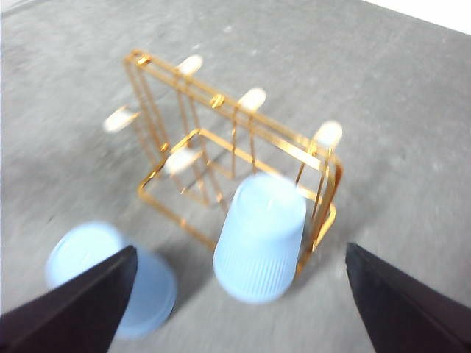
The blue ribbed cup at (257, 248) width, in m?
0.063 m.
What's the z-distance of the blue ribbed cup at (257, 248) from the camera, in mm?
247 mm.
